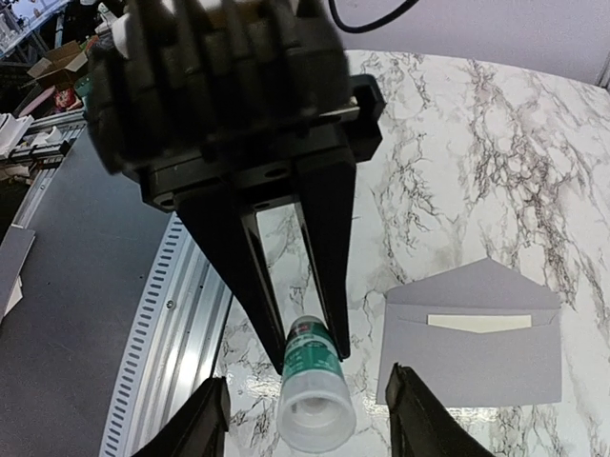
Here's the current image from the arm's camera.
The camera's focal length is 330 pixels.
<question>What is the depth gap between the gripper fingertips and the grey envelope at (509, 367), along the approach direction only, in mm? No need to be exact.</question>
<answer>126</answer>
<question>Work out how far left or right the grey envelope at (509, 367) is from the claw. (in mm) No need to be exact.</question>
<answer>right: 230</answer>
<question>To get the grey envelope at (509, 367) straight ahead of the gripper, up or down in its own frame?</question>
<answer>down</answer>
